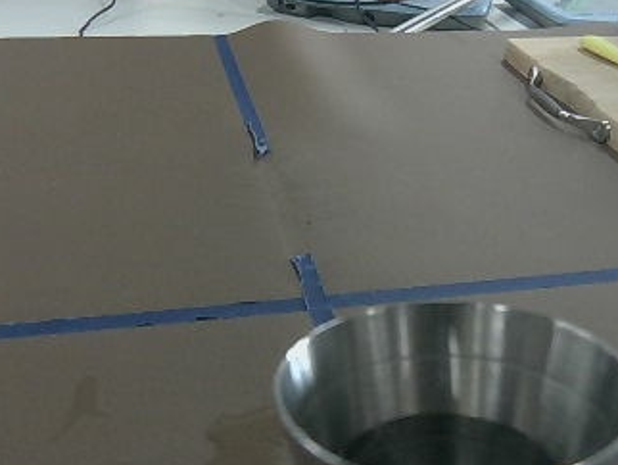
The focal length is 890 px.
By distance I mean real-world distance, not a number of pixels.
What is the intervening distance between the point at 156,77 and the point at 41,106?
0.088 metres

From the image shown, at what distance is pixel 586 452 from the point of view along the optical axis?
0.606 feet

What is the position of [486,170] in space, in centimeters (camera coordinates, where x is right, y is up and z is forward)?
(10.2, 3.6, 50.4)

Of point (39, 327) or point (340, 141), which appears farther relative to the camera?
point (340, 141)

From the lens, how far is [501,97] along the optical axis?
616mm

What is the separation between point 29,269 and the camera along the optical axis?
39.7 cm

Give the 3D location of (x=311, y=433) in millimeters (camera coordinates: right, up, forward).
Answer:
(1, -41, 185)

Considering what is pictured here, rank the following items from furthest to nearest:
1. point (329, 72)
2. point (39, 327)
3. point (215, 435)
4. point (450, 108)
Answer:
1. point (329, 72)
2. point (450, 108)
3. point (39, 327)
4. point (215, 435)

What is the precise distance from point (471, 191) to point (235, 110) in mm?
176

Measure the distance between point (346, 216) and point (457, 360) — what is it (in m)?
0.249

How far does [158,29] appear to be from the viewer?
1.096 metres

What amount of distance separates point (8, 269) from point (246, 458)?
159mm

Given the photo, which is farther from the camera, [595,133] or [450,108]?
[450,108]

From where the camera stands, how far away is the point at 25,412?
31.5 cm

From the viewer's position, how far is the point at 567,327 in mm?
196

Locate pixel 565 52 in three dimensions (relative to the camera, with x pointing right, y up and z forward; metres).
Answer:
(0.192, 0.135, 0.653)

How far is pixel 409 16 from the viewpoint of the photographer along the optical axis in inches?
44.16

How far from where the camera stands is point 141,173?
1.598 ft

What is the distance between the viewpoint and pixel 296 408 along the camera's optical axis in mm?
184

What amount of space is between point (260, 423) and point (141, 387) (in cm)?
4.7

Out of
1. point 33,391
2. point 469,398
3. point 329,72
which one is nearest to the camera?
point 469,398

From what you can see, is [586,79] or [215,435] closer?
[215,435]

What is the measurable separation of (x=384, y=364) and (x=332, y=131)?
1.173 feet
